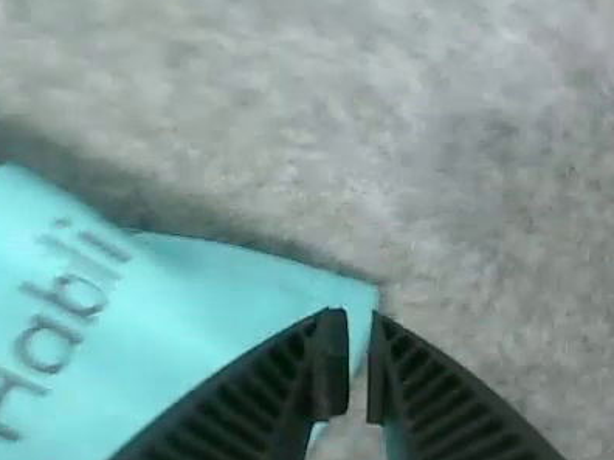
Between the teal shirt at pixel (51, 357) and the spot at (531, 346), the distance is 12.6 cm.
The estimated depth of the teal shirt at pixel (51, 357) from the camera is 17.9 cm.
The distance between the lens and the spot at (234, 398) is 10.6 cm.
Relative to the camera, the spot at (414, 329) sits at a depth of 19.1 cm.
The estimated depth of the spot at (531, 346) from the camera is 19.5 cm.
As for the spot at (597, 411) and the spot at (428, 425), the farther away is the spot at (597, 411).
The spot at (13, 157) lies at roughly 17.9 cm from the camera.
The photo places the spot at (293, 41) at a depth of 17.4 cm.
